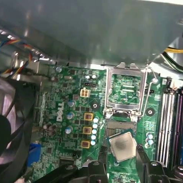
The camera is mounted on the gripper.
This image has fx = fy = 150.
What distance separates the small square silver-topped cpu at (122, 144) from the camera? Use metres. 0.197 metres or so.
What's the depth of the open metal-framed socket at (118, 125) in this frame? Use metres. Around 0.203 metres.
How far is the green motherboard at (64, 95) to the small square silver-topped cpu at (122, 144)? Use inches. About 4.0 inches, straight-line.
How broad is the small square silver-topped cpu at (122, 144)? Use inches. About 1.4 inches, judging by the image.
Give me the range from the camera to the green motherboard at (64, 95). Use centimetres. It's about 20.7 centimetres away.
